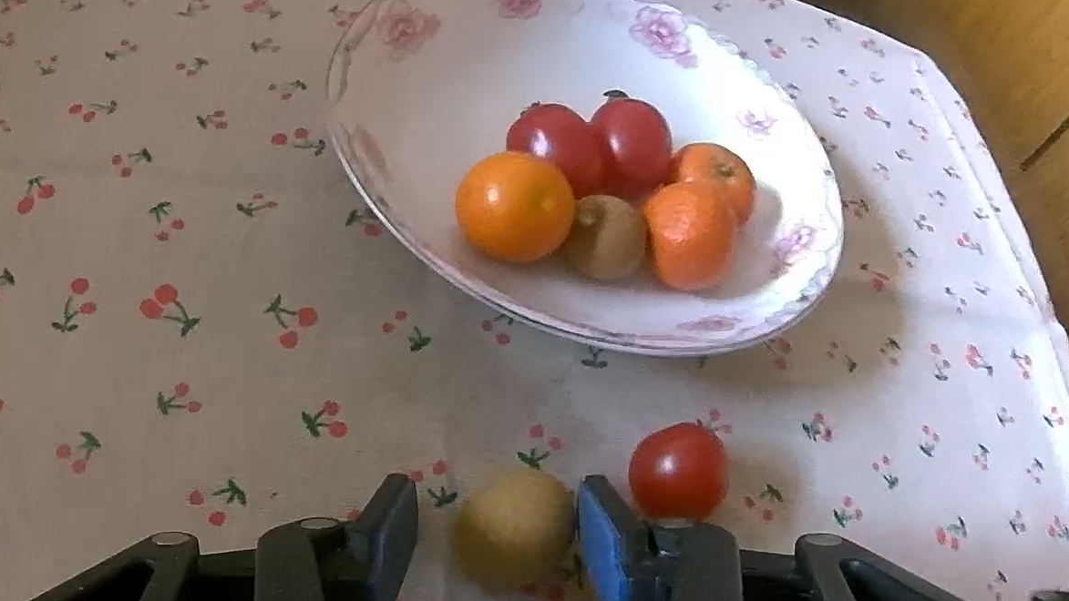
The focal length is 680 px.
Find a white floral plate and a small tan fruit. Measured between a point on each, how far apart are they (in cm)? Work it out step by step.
White floral plate: pixel (442, 60), depth ≈ 24.5 cm
Small tan fruit: pixel (604, 245), depth ≈ 19.9 cm
Difference in the image plane ≈ 9.5 cm
Depth difference = 24.5 - 19.9 = 4.6 cm
Straight-line distance = sqrt(difference in the image plane^2 + depth difference^2) = sqrt(9.5^2 + 4.6^2) = 10.6 cm
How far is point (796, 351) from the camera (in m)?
0.233
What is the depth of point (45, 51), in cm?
21.7
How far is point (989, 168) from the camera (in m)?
0.343
